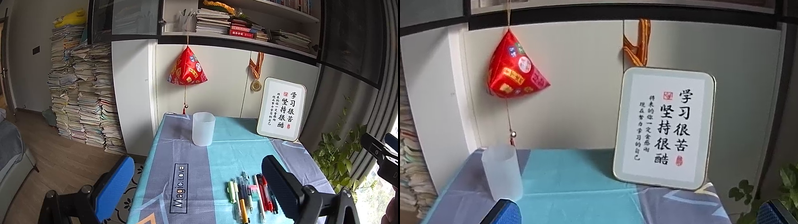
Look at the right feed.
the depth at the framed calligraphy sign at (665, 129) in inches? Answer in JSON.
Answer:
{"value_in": 22.2}
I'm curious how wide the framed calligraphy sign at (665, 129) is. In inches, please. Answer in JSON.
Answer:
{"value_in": 7.5}
